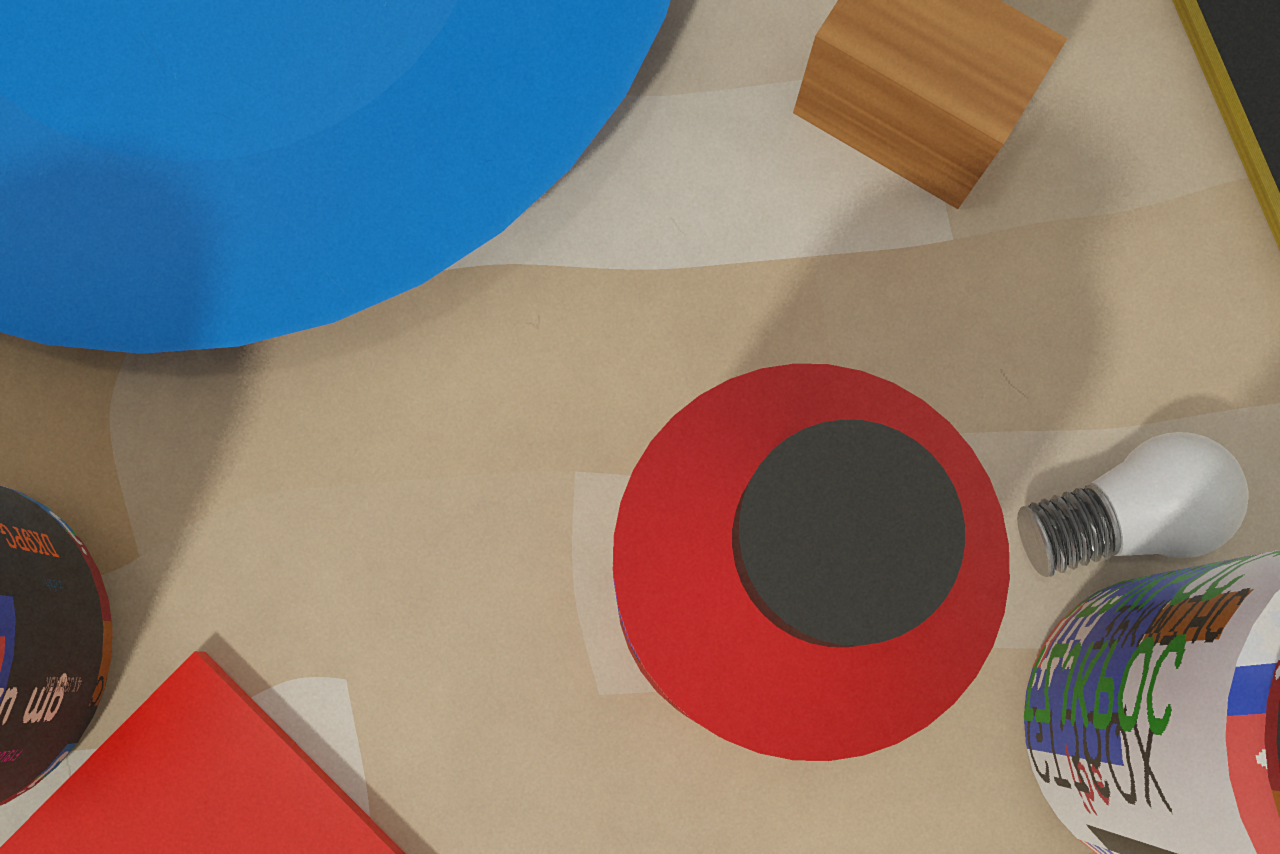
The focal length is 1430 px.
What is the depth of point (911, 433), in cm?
22.1
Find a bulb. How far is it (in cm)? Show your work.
Location: (1142, 507)
Edge pixels: (1017, 517), (1247, 486)
Size in pixels = sqrt((1247 - 1017)^2 + (517 - 486)^2) = 232 px
Real size ≈ 4.8 cm
Distance from the camera = focal length * real size / size in pixels = 1430 * 4.8 / 232 = 29.6 cm
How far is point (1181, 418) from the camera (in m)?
0.335
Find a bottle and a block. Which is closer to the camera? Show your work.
Bottle: at (810, 562), depth ≈ 18.8 cm
Block: at (926, 84), depth ≈ 30.3 cm
Depths: 18.8 < 30.3
Closer: bottle
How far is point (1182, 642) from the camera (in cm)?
23.7
